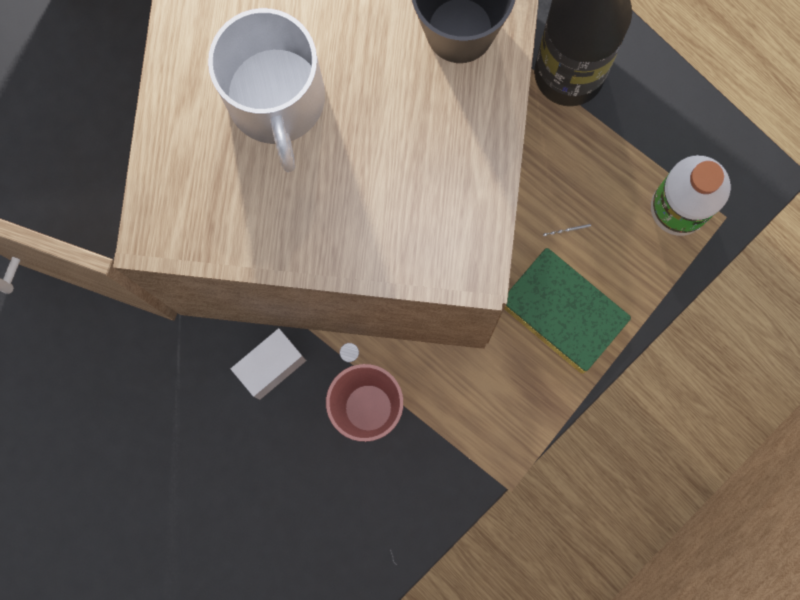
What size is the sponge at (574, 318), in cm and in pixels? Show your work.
Actual size ≈ 11.1 cm
Edge pixels: (522, 275), (607, 346)
Apparent size = √((607 − 522)² + (346 − 275)²) = 111 px
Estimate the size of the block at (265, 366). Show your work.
Actual size ≈ 6.3 cm
Edge pixels: (244, 385), (292, 344)
Apparent size = √((292 − 244)² + (385 − 344)²) = 63 px
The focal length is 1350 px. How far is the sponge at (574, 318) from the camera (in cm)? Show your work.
Depth = focal length × actual size ÷ apparent size = 1350 × 11.1 ÷ 111 = 135.0 cm
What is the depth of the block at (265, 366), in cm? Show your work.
Depth = focal length × actual size ÷ apparent size = 1350 × 6.3 ÷ 63 = 135.0 cm
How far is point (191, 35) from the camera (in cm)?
113.3
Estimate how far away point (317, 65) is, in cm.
104.3
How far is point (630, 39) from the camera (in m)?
1.446
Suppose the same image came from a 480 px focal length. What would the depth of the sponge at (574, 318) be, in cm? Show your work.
Depth = focal length × actual size ÷ apparent size = 480 × 11.1 ÷ 111 = 48.0 cm
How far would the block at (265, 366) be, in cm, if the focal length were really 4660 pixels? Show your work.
Depth = focal length × actual size ÷ apparent size = 4660 × 6.3 ÷ 63 = 466.0 cm
